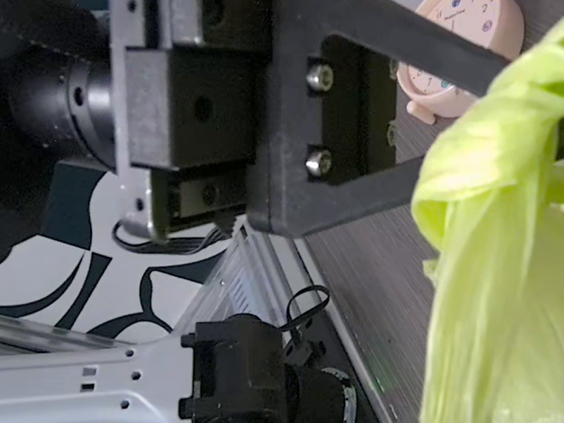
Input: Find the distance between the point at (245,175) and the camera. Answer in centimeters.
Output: I'd say 16 cm.
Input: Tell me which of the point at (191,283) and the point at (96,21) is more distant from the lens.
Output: Farther: the point at (191,283)
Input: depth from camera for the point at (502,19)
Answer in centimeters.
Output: Looks like 45 cm.
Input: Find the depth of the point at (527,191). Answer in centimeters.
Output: Maybe 9 cm.
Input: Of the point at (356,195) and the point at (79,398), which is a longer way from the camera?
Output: The point at (79,398) is farther.
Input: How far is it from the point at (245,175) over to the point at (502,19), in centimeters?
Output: About 38 cm, straight-line.
